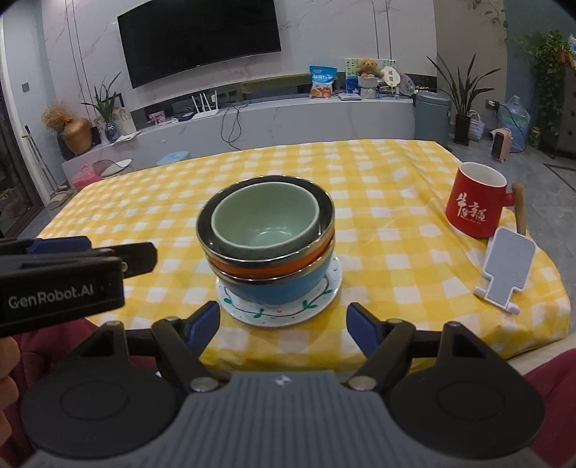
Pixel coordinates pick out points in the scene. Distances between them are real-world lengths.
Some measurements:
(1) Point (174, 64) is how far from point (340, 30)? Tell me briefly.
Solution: 1.23 m
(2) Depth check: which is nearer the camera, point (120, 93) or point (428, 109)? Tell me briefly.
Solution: Point (428, 109) is closer to the camera.
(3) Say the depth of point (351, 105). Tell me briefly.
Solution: Looks like 1.60 m.
